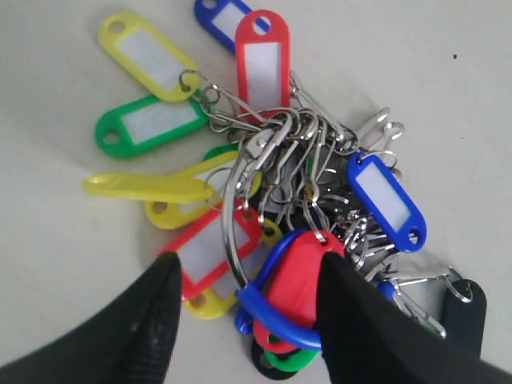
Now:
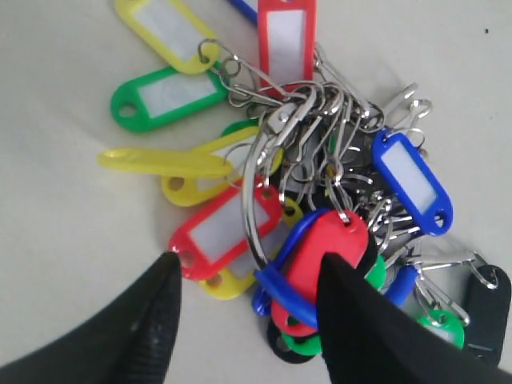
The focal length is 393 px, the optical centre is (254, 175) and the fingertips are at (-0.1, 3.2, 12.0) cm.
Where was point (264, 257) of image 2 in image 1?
[244, 277]
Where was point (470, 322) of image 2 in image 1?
[446, 336]
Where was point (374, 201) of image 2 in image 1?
[349, 220]
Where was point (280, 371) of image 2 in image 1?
out of view
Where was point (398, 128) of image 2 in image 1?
[371, 150]
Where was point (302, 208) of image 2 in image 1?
[281, 228]
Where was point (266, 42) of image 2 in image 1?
[244, 73]
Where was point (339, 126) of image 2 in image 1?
[315, 149]
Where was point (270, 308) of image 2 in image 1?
[252, 327]
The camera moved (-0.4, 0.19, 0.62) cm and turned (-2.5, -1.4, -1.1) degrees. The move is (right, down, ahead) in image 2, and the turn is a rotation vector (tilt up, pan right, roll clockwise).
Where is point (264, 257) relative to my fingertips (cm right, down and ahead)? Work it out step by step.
Match in image 1: (244, 277)
Lens distortion: small
Corrected for the turn = (244, 277) rotated by (2.5, 1.4, 1.1) degrees = (252, 259)
Shift in x = 252 - 264 = -12 px
Pixels from centre = 252 - 254 = -2 px
Depth = (focal length * move right - pixels from centre * move ahead) / shift = (393 * (-0.4) - (-2) * 0.62) / (-12) = (-157.2 - (-1.24)) / (-12) = -155.96 / (-12) = 13.0 cm
Right of the camera = (x - centre x) * depth / focal length = (264 - 254) * 13.0 / 393 = 0.3 cm
Down from the camera = (y - centre y) * depth / focal length = (257 - 175) * 13.0 / 393 = 2.7 cm
From the fingertips = (right, down, depth) - fingertips = (0.3, 2.7, 13.0) - (-0.1, 3.2, 12.0) = (0.4, -0.5, 1.0) cm
If I closed now, would that point be between the fingertips? maybe
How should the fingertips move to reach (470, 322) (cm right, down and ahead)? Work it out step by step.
Match in image 1: (446, 336)
Lens distortion: small
Corrected for the turn = (446, 336) rotated by (2.5, 1.4, 1.1) degrees = (452, 322)
Shift in x = 452 - 470 = -18 px
Pixels from centre = 452 - 254 = 198 px
Depth = (focal length * move right - pixels from centre * move ahead) / shift = (393 * (-0.4) - 198 * 0.62) / (-18) = (-157.2 - 122.76) / (-18) = -279.96 / (-18) = 15.6 cm
Right of the camera ~ 8.4 cm
Down from the camera ~ 5.8 cm
From the fingertips = (right, down, depth) - fingertips = (8.4, 5.8, 15.6) - (-0.1, 3.2, 12.0) = (8.5, 2.6, 3.6) cm
If I closed now, would that point be between the fingertips? no
